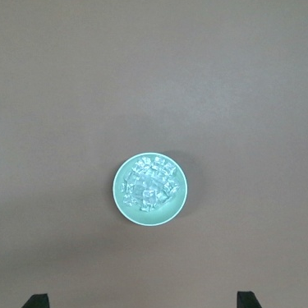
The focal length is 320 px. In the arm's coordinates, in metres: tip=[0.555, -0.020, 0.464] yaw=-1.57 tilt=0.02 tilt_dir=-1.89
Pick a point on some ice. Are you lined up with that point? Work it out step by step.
Ice: pixel (151, 186)
Spot straight below the gripper: (152, 186)
Gap right in the image ~ -0.002 m
Gap up in the image ~ 0.001 m
Image right, in the arm's axes = (cos(yaw), sin(yaw)) = (cos(-1.57), sin(-1.57)) = (0.001, -1.000)
Image up, in the arm's axes = (-sin(yaw), cos(yaw)) = (1.000, 0.001)
Move = gap right * image right + gap up * image up = -0.002 * (0.001, -1.000) + 0.001 * (1.000, 0.001) = (0.001, 0.002) m
Goal = tip + move = (0.555, -0.020) + (0.001, 0.002) = (0.556, -0.018) m
Distance to move = sqrt(0.001**2 + 0.002**2) = 0.002 m
Lined up (within 0.02 m)? 0.002 < 0.02, so yes
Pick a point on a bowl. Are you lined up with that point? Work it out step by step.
Bowl: pixel (121, 201)
Spot straight below the gripper: (152, 186)
Gap right in the image ~ -0.057 m
Gap up in the image ~ -0.027 m
Image right, in the arm's axes = (cos(yaw), sin(yaw)) = (cos(-1.57), sin(-1.57)) = (0.001, -1.000)
Image up, in the arm's axes = (-sin(yaw), cos(yaw)) = (1.000, 0.001)
Move = gap right * image right + gap up * image up = -0.057 * (0.001, -1.000) + (-0.027) * (1.000, 0.001) = (-0.027, 0.057) m
Goal = tip + move = (0.555, -0.020) + (-0.027, 0.057) = (0.528, 0.037) m
Distance to move = sqrt((-0.027)**2 + 0.057**2) = 0.063 m
Lined up (within 0.02 m)? 0.063 >= 0.02, so no
